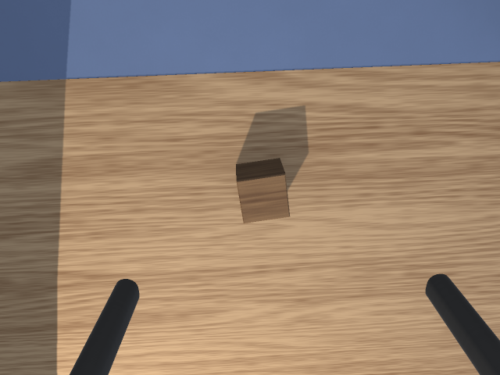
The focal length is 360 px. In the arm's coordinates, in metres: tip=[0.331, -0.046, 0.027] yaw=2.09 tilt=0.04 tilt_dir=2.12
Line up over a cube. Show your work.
Cube: pixel (262, 191)
Going straight down, the gripper lands at: (263, 187)
Error right in the picture ~ -0.001 m
Error up in the picture ~ -0.002 m
Picture right, in the arm's axes = (cos(yaw), sin(yaw)) = (cos(2.09), sin(2.09)) = (-0.496, 0.868)
Picture up, in the arm's axes = (-sin(yaw), cos(yaw)) = (-0.868, -0.496)
Move = error right * picture right + error up * picture up = -0.001 * (-0.496, 0.868) + (-0.002) * (-0.868, -0.496) = (0.002, 0.000) m
Goal = tip + move = (0.331, -0.046) + (0.002, 0.000) = (0.333, -0.046) m
Length of the move = sqrt(0.002**2 + 0.000**2) = 0.002 m
Lined up before the move (within 0.02 m)? 0.002 < 0.02, so yes
